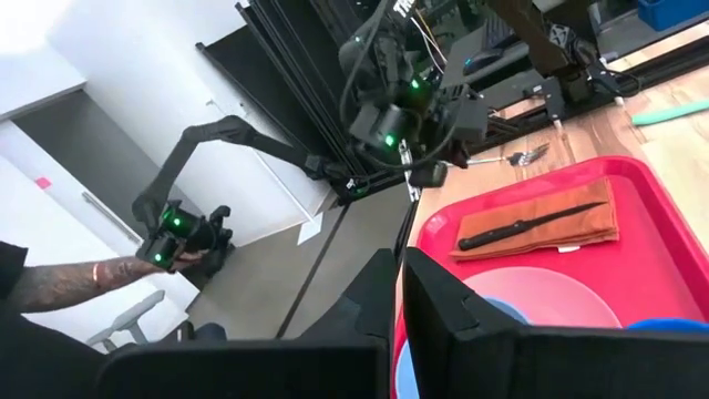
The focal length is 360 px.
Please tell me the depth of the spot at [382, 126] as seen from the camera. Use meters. 0.44
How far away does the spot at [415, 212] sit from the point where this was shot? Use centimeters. 78
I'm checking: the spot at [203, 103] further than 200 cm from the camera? Yep
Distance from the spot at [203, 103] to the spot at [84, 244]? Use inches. 58
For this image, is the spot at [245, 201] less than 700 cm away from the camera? Yep
